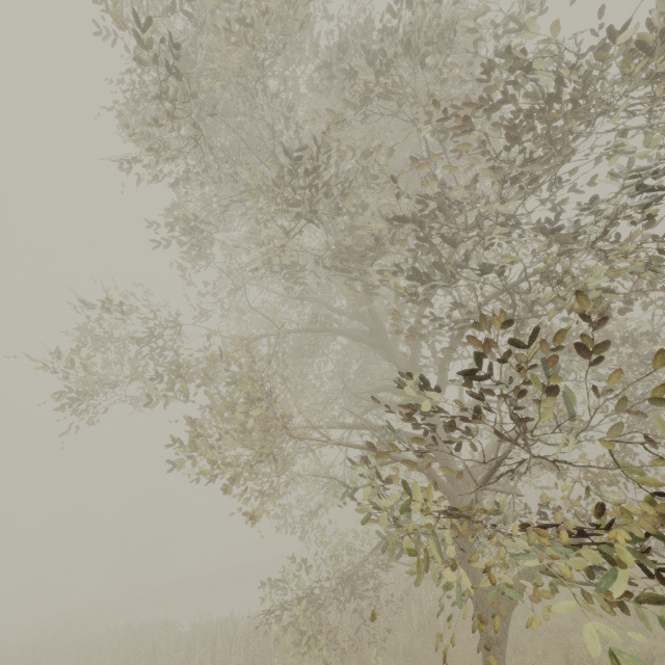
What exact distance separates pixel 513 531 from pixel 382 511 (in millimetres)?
1440

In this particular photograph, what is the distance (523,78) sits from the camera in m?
4.33

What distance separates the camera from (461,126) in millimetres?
4008

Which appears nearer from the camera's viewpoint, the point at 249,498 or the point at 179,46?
the point at 179,46

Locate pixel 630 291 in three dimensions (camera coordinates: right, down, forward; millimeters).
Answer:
(3529, -487, 3941)

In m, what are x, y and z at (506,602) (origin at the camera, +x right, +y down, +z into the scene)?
(3.23, 5.01, 6.18)

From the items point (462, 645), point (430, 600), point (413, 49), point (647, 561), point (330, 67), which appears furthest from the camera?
point (430, 600)

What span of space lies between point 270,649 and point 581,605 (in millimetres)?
13798

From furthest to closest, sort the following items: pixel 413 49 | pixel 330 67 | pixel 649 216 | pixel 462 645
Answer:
pixel 462 645, pixel 330 67, pixel 413 49, pixel 649 216

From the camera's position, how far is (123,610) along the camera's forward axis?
3328 centimetres

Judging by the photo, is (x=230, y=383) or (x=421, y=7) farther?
(x=230, y=383)

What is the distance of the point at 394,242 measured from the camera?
20.1 ft

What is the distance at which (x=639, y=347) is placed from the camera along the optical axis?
293 inches

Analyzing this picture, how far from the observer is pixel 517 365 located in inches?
120

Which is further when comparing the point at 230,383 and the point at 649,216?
the point at 230,383

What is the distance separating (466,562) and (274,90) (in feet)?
41.9

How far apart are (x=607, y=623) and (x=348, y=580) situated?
817cm

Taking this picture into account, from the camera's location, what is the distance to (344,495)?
13.0 feet

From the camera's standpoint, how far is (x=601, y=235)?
3549 mm

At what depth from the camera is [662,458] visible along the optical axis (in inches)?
95.0
